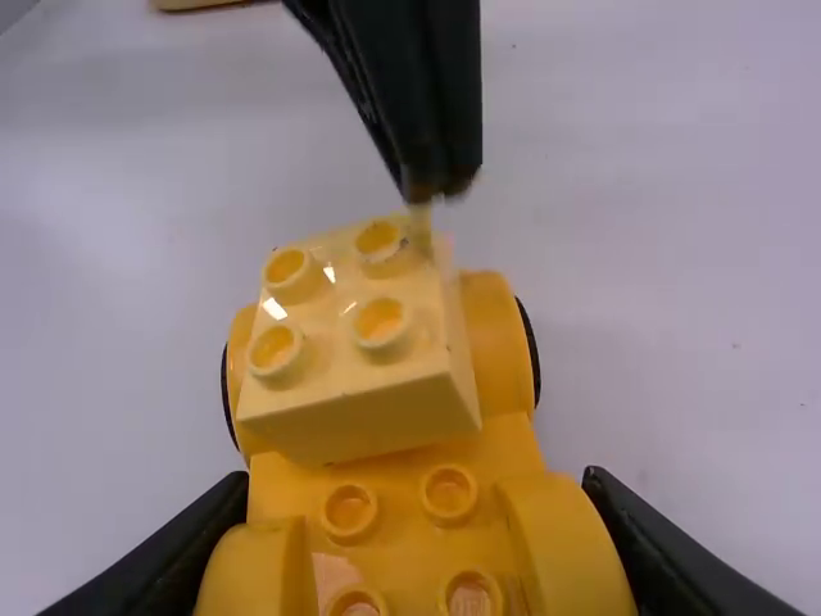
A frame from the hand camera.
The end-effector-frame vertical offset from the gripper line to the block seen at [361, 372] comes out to 1.3 inches up.
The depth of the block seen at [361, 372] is 2.8 inches.
